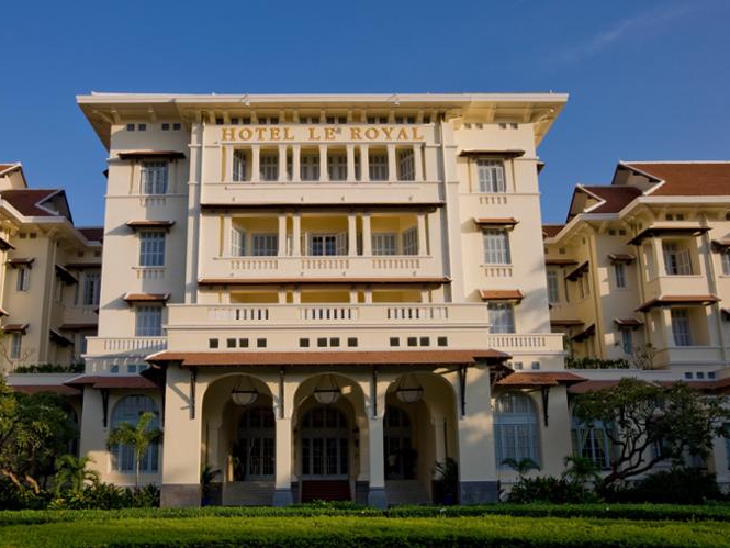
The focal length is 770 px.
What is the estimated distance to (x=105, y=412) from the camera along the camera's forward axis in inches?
958

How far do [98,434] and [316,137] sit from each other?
42.7ft

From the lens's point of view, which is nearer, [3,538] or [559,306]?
[3,538]

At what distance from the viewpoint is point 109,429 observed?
24.4 m

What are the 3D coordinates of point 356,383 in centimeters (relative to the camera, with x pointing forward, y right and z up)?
(2214, -26, -317)

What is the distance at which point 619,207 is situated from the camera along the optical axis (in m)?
31.6

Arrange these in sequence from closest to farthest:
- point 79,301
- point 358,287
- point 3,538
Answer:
point 3,538 < point 358,287 < point 79,301

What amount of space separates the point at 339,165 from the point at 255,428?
10411 mm

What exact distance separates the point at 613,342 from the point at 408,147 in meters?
10.9

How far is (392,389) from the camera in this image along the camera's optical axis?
23.8 meters

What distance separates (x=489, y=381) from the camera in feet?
72.8

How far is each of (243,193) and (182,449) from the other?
10318 millimetres

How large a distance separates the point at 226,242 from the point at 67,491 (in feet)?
33.3

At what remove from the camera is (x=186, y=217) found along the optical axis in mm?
28220

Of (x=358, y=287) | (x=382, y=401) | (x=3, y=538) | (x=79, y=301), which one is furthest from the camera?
(x=79, y=301)

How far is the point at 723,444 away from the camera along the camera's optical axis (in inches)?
1012

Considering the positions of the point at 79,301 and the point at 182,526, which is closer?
the point at 182,526

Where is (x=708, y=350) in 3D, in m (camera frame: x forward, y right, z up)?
(28.60, 12.50, -2.80)

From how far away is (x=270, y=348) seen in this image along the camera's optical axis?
22.0m

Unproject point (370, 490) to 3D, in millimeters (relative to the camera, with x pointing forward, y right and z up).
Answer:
(20927, 143, -5902)

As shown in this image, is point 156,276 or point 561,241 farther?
point 561,241

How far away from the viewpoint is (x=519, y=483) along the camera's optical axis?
2317cm

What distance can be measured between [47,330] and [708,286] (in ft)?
83.2
